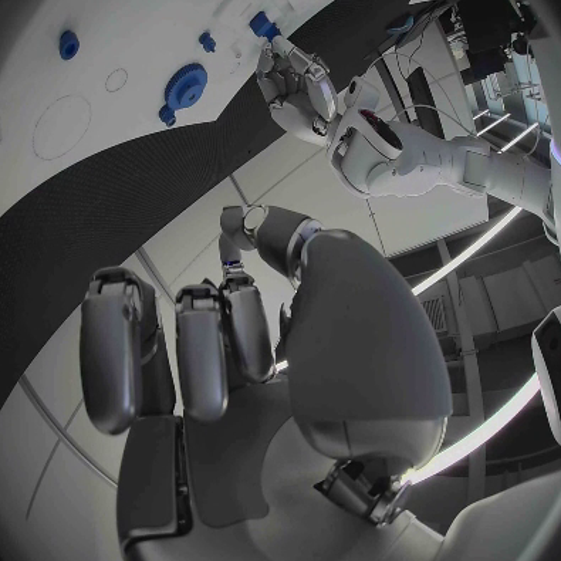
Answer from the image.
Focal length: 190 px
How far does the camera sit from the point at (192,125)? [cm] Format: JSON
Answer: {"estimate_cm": 30.6}
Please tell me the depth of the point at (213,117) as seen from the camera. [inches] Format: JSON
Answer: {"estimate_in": 13.1}
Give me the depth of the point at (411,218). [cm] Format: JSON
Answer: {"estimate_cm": 119.2}
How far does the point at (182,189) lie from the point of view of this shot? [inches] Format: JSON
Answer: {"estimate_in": 24.4}
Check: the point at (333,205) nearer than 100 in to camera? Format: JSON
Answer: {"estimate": true}
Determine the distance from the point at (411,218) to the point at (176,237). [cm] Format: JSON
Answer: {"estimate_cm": 178.9}
